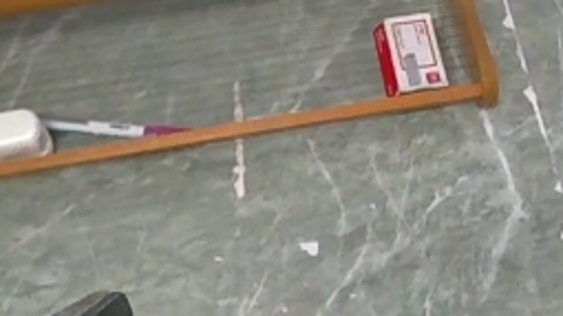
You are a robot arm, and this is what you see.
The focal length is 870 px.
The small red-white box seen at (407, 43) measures 4.3 centimetres across.
